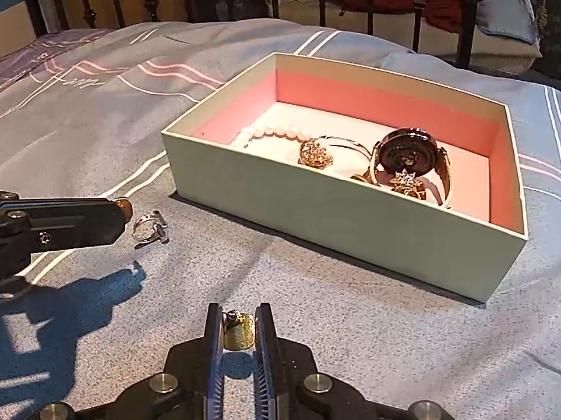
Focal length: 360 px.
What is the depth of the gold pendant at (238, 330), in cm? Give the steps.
Real size ≈ 1.4 cm
Edge pixels: (238, 312), (238, 351)
Apparent size = 351 − 312 = 39 px
Depth = focal length × real size / apparent size = 360 × 1.4 / 39 = 12.9 cm
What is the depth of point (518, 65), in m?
0.918
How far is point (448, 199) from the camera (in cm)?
18.1
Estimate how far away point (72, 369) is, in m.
0.140
